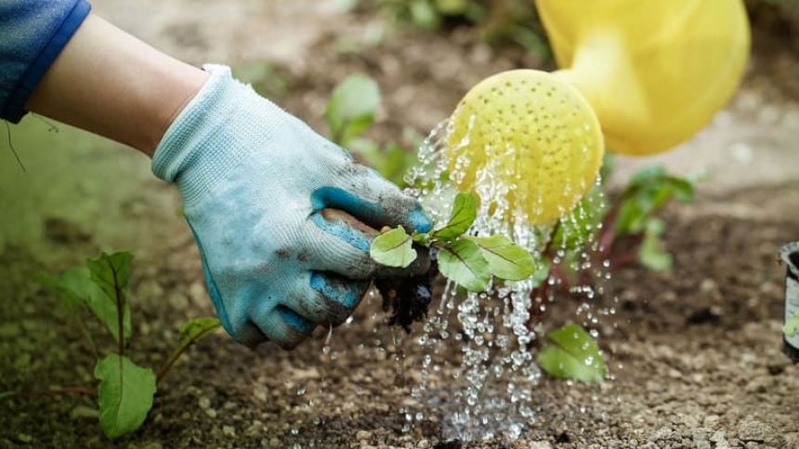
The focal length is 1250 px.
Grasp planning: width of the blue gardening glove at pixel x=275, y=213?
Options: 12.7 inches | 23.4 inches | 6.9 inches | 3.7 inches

3.7 inches

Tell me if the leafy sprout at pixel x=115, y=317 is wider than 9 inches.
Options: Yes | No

No

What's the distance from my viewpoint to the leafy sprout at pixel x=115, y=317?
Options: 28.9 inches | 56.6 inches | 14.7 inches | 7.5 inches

28.9 inches

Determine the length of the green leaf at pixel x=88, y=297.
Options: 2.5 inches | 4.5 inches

2.5 inches

